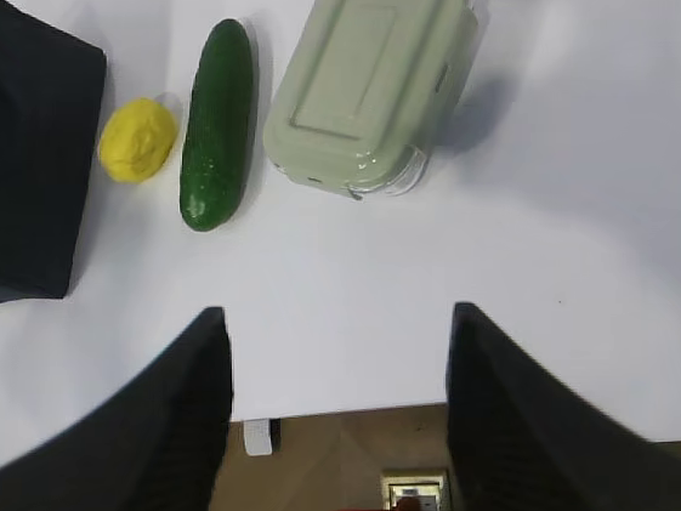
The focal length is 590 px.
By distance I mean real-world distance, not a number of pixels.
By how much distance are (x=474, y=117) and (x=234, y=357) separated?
210 millimetres

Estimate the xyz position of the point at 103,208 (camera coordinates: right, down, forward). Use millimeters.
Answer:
(-188, -38, 473)

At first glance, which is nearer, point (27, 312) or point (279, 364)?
point (279, 364)

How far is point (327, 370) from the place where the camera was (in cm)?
35.3

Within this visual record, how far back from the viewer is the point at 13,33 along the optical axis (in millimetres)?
461

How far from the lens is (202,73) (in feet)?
1.36

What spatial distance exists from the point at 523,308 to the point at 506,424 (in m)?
0.24

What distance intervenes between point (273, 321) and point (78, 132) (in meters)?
0.24

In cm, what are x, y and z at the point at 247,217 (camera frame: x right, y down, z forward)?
(-6.4, -2.6, 40.8)

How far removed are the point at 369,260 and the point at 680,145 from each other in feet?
0.57

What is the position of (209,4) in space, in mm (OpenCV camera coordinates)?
(-107, -206, 479)

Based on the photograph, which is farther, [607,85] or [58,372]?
[58,372]

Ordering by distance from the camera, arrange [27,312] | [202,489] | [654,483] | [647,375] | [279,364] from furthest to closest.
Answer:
[27,312] → [279,364] → [647,375] → [202,489] → [654,483]

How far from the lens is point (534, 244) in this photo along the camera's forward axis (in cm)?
31.6

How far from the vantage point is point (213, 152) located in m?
0.39

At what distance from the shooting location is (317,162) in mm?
325

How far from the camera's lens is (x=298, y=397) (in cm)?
35.6

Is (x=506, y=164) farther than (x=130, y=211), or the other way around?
(x=130, y=211)

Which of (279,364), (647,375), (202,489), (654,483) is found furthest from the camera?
(279,364)

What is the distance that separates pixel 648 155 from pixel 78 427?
0.989 ft

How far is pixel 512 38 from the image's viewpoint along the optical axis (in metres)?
0.35

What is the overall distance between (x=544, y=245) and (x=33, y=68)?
15.91 inches

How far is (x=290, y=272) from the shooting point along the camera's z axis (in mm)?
381
